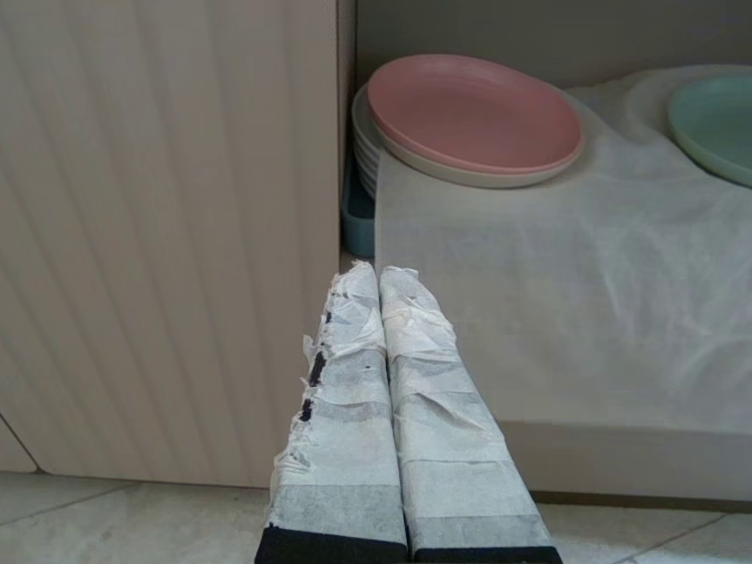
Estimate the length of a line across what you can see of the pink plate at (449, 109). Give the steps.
Actual span ≈ 19.4 cm
Edge pixels: (368, 91), (580, 138)
Span in pixels = √((580 − 368)² + (138 − 91)²) = 217 px
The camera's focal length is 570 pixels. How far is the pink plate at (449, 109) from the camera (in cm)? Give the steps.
Distance from the camera = focal length × actual span / span in pixels = 570 × 19.4 / 217 = 51.0 cm
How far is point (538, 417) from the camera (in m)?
0.603
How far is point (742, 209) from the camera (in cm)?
46.3
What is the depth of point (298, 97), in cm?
36.1
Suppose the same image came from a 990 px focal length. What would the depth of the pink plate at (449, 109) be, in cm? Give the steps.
Distance from the camera = focal length × actual span / span in pixels = 990 × 19.4 / 217 = 88.5 cm
